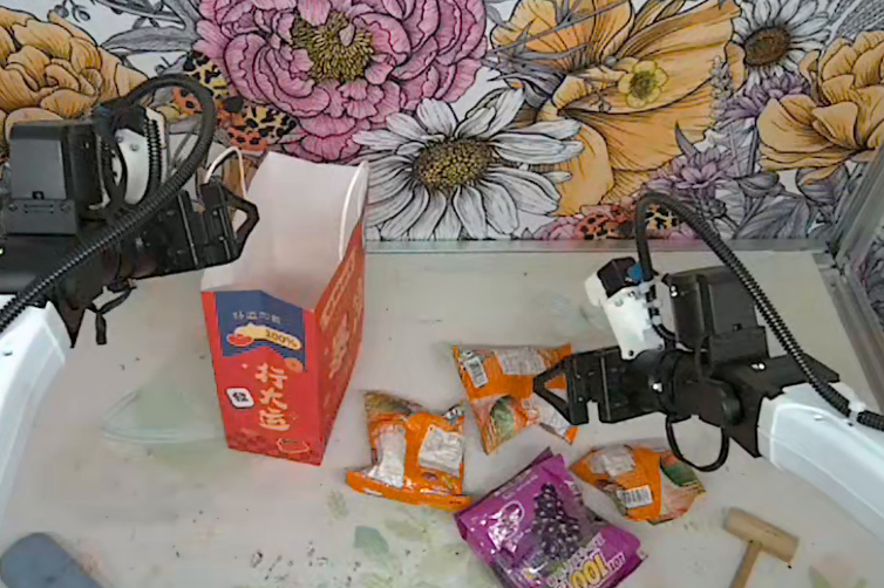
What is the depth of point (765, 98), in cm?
110.2
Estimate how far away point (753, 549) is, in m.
0.942
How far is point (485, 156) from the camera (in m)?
1.166
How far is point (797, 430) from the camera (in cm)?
61.3
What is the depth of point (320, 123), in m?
1.122
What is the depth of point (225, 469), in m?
1.012
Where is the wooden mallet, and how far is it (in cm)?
(761, 535), 94.2 cm
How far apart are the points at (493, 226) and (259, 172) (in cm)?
42.8
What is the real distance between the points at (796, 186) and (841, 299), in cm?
16.5
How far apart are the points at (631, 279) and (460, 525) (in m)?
0.311
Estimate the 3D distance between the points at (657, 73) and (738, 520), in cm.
53.1
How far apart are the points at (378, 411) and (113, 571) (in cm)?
33.1
